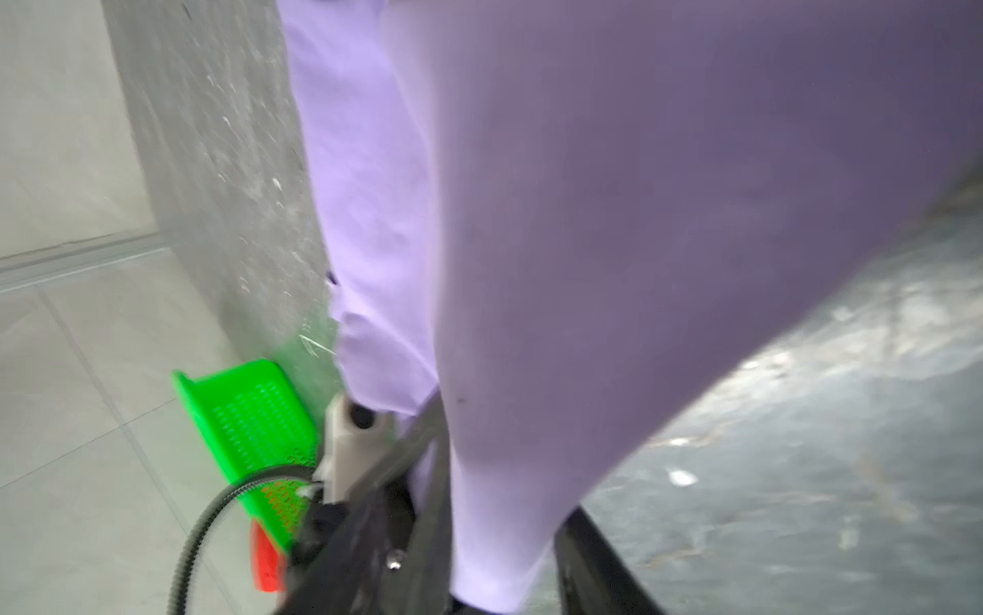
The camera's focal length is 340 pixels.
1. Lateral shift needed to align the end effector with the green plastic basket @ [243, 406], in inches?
10.4 inches left.
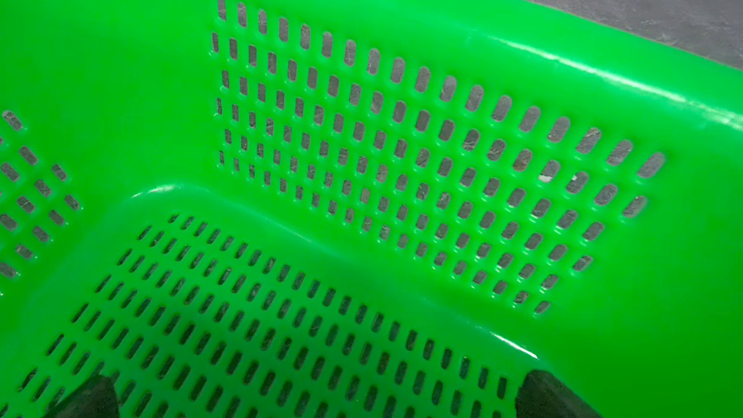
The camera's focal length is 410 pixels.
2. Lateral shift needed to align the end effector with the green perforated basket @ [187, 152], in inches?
2.1 inches left.
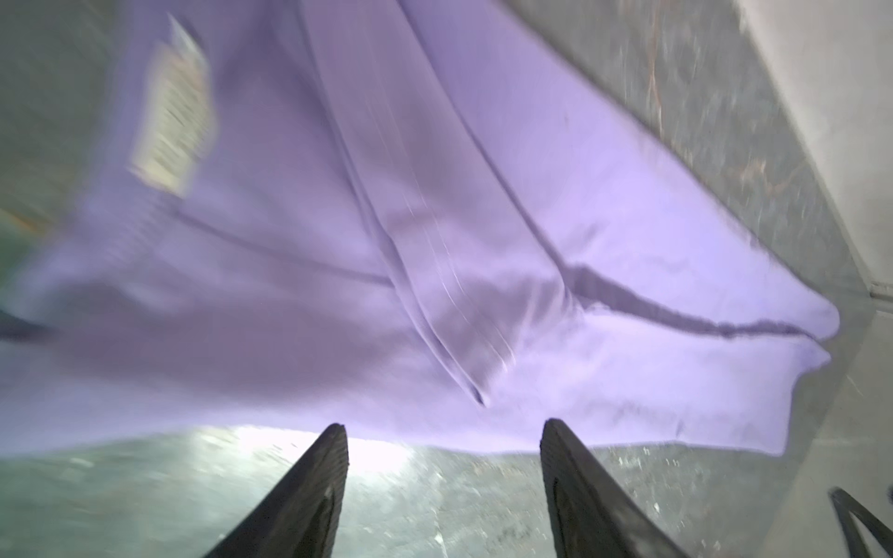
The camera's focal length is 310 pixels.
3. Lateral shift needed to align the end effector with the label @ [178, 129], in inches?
3.4 inches left.
